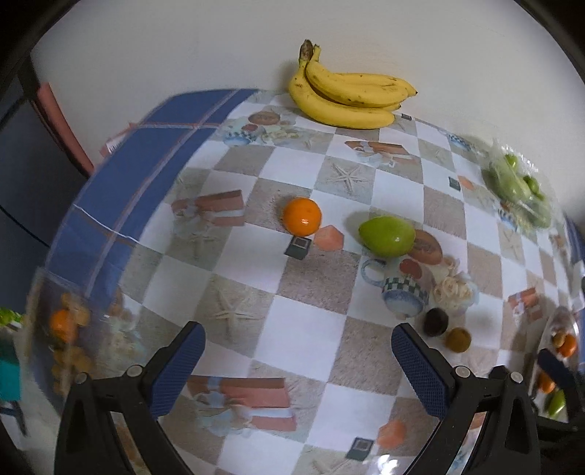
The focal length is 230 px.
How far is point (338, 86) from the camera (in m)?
0.254
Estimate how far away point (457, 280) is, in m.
0.202
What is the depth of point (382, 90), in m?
0.252
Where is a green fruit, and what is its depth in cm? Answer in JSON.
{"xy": [387, 236], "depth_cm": 19.0}
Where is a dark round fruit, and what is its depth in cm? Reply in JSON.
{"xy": [435, 321], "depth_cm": 16.9}
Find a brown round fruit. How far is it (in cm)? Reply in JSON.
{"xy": [457, 339], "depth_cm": 16.0}
